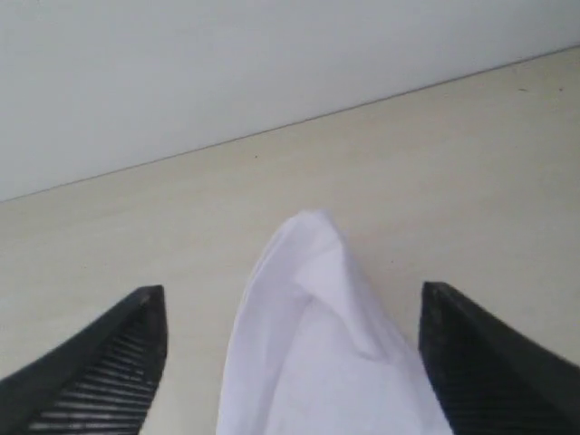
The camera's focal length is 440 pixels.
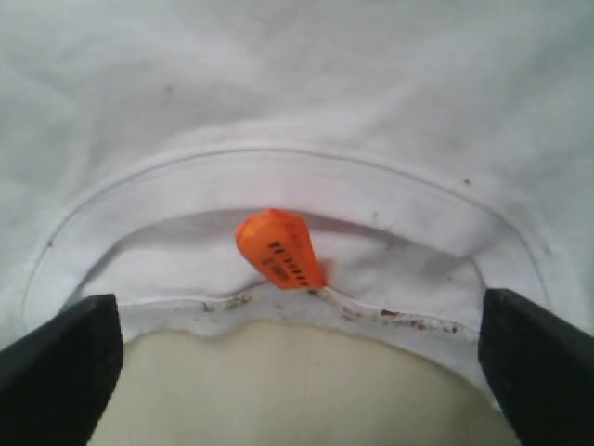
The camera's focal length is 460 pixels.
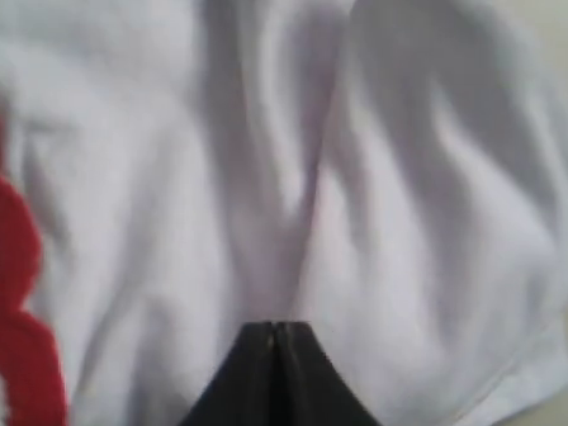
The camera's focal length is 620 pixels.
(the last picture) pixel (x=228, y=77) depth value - 0.202 m
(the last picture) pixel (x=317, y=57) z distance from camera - 0.206 m
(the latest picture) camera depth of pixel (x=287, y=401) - 0.091 m
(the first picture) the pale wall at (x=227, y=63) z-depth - 0.316 m
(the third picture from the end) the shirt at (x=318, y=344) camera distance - 0.236 m
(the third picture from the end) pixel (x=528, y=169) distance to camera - 0.265 m
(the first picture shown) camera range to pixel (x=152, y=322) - 0.108 m
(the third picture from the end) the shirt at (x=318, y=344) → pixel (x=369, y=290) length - 0.040 m
